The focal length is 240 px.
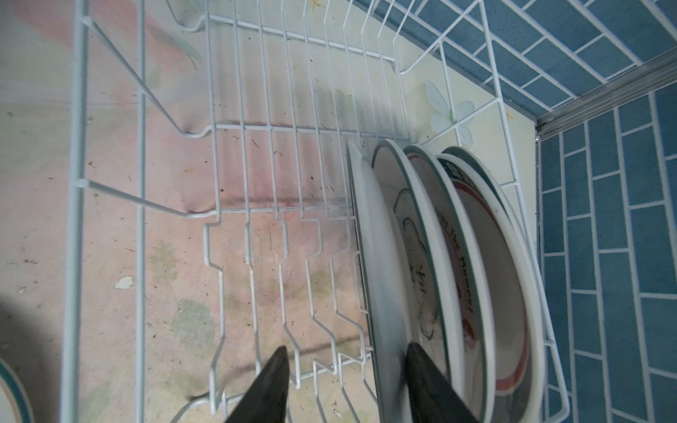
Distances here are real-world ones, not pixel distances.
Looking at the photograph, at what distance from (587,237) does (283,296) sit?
52.0cm

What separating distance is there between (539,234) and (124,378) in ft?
2.155

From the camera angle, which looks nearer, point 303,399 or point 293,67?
point 303,399

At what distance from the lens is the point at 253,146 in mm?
258

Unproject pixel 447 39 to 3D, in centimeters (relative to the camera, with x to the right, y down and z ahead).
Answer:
(17.3, -28.7, 40.1)

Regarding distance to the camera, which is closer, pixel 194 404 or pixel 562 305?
pixel 194 404

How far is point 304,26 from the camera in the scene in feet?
1.004

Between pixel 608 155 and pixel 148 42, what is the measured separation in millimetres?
684

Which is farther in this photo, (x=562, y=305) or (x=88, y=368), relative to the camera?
(x=562, y=305)

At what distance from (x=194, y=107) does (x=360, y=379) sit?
0.320 meters

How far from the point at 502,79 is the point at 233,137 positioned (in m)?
0.489

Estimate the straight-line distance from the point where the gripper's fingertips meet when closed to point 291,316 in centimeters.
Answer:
16.6

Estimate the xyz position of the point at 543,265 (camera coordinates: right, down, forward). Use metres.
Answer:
(0.392, 0.081, 0.470)

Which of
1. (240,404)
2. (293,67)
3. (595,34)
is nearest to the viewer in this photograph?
(240,404)

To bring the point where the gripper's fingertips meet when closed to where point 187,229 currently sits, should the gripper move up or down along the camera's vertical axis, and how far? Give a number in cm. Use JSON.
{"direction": "up", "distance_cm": 4.4}

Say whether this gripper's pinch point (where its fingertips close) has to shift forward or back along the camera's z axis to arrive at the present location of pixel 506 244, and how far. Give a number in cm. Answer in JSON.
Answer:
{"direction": "forward", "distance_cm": 2.9}

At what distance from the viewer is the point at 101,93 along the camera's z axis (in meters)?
0.215

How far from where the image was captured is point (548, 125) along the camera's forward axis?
49.7 cm

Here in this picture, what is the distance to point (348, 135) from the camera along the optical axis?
1.001 feet

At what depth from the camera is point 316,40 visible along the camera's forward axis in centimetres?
30.7

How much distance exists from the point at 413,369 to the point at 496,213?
3.58 inches

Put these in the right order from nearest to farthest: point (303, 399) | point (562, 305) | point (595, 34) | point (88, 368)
point (88, 368)
point (303, 399)
point (595, 34)
point (562, 305)

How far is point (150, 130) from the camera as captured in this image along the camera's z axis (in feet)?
0.736

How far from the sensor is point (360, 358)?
0.265 meters

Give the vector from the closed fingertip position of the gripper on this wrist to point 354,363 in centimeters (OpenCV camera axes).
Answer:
(1.2, 9.6, 16.8)

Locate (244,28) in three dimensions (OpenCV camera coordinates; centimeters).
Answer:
(-11.6, -20.9, 27.5)

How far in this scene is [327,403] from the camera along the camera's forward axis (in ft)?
0.803
